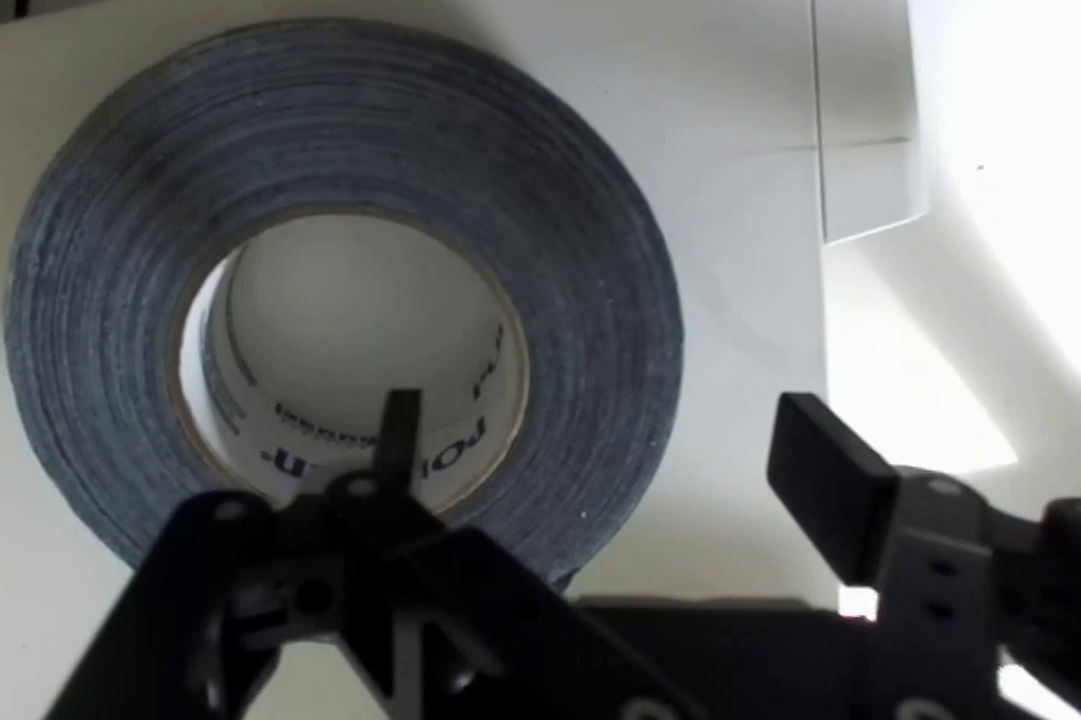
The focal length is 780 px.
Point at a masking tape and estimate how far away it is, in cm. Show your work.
Location: (593, 308)
Edges: (9, 280), (680, 315)
Size in the image = √((680 − 9)² + (315 − 280)²) = 672 px
Real size ≈ 15.5 cm
Distance = focal length × real size / size in the image = 780 × 15.5 / 672 = 18.0 cm
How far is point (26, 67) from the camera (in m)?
0.19
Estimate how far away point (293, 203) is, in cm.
17.6
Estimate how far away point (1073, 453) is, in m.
0.59
